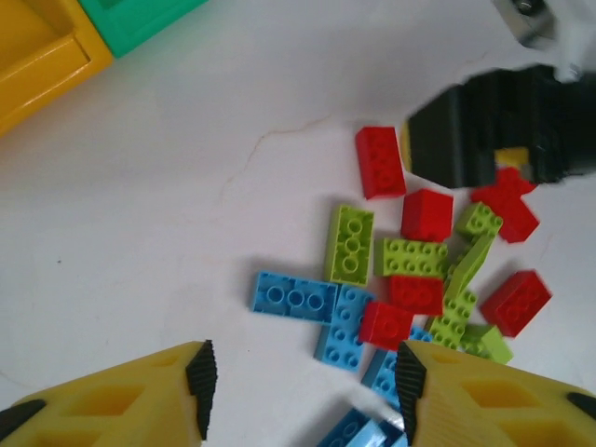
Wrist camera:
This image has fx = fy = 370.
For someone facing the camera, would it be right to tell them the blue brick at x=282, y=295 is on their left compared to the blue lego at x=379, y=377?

no

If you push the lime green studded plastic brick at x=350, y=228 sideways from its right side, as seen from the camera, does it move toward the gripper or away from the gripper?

toward the gripper

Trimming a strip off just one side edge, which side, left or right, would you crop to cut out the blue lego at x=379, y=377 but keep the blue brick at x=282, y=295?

right

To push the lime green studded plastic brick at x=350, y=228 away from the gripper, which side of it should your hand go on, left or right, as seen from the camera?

left

